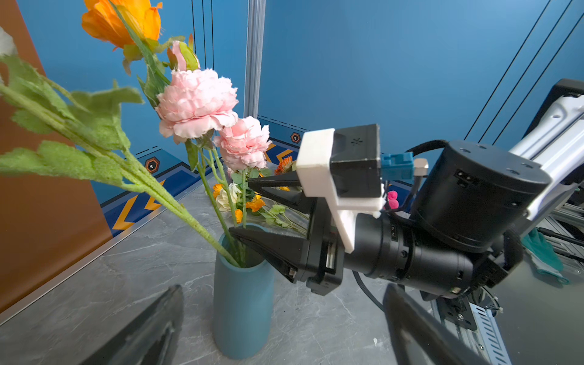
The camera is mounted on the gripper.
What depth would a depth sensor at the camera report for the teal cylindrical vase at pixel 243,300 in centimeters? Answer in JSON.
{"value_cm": 25.4}
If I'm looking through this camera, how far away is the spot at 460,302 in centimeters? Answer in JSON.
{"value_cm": 47.8}
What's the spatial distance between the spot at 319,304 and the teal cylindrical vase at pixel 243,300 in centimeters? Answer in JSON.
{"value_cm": 24.3}
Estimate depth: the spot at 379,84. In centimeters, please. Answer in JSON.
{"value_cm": 67.3}
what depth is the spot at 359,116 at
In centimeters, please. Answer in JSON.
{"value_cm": 73.8}
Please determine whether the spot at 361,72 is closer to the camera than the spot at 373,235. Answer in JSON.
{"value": false}
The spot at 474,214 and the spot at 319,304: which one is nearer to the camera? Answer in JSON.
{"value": "spot at 474,214"}
